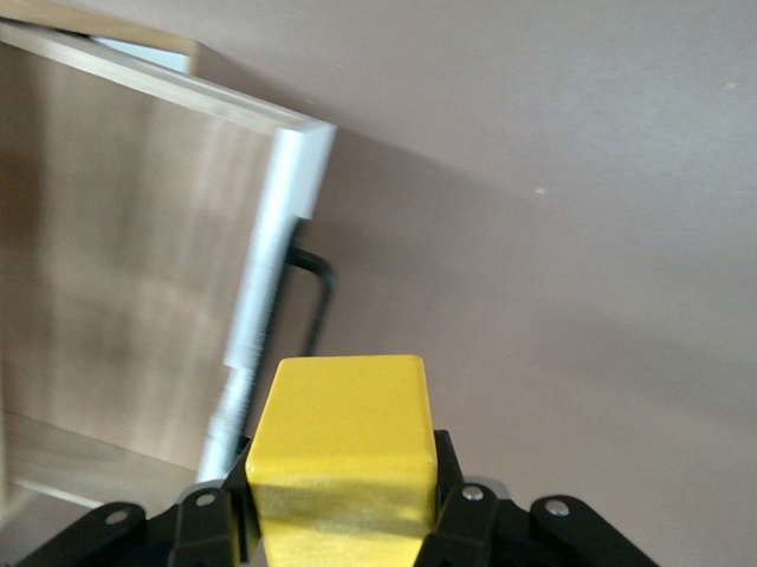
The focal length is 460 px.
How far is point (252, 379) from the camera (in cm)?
29.0
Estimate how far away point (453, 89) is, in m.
0.372
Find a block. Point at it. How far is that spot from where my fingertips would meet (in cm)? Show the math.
Where the fingertips would meet: at (351, 451), depth ≈ 16.4 cm
Block: at (343, 457), depth ≈ 12.1 cm
Forward = object depth − fingertip depth = 12.1 − 16.4 = -4.3 cm
Right of the fingertips ≈ 0.1 cm
Down from the fingertips ≈ -1.4 cm
Total distance = √(forward² + right² + down²) = √((-4.3)² + 0.1² + (-1.4)²) = 4.5 cm
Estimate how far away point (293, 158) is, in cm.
21.8
